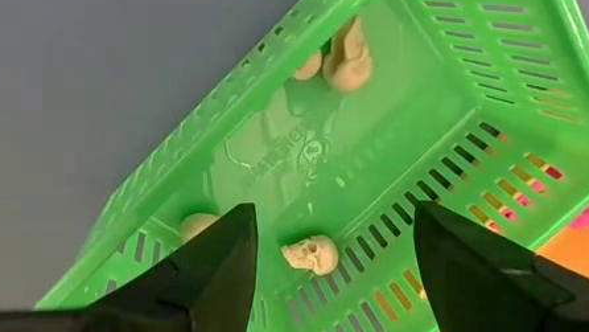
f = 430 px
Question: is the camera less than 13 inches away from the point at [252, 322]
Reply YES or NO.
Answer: YES

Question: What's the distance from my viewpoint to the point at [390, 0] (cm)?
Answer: 14.7

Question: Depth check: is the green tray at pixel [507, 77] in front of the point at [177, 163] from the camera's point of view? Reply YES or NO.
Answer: NO

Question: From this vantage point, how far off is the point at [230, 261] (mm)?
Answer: 78

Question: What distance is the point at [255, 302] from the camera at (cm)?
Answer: 18.1

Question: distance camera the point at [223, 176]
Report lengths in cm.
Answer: 15.9

